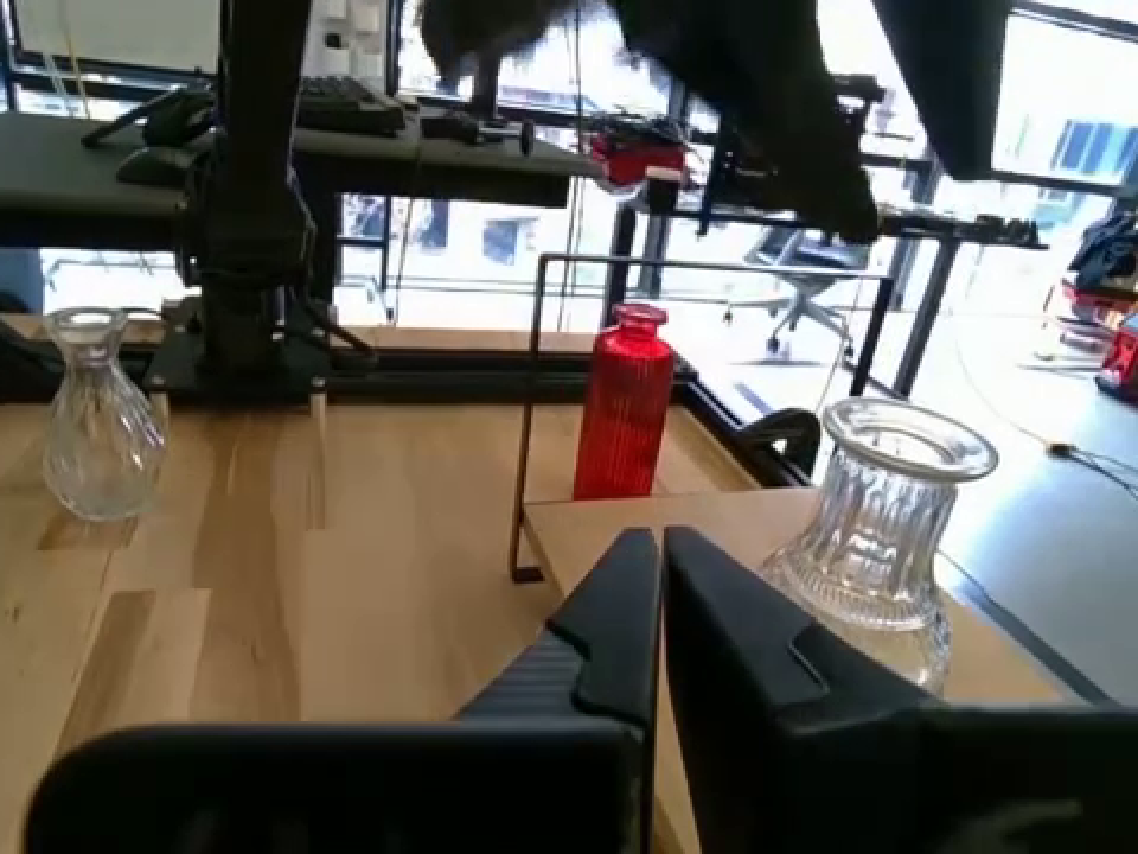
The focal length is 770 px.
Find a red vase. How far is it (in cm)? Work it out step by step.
Location: (624, 399)
Opposite edges: (585, 397), (665, 411)
Apparent size = √((665 − 585)² + (411 − 397)²) = 81 px
True size ≈ 5.1 cm
Depth = focal length × true size / apparent size = 770 × 5.1 / 81 = 48.5 cm
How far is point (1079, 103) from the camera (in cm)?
410.5
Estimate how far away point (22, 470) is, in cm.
45.9
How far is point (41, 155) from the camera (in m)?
0.966
